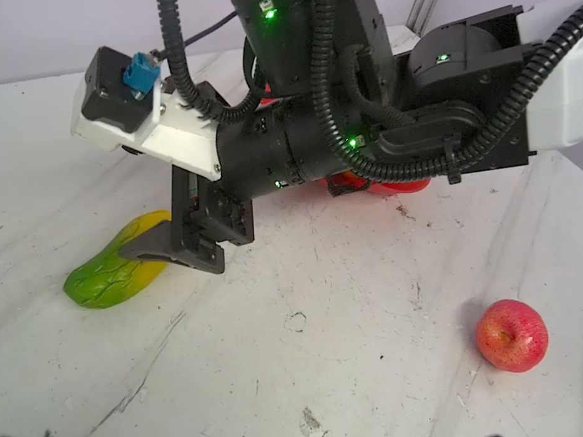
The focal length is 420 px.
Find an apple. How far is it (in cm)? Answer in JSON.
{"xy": [510, 334], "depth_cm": 39.2}
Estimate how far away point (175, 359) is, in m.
0.370
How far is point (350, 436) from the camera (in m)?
0.357
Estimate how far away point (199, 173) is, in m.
0.282
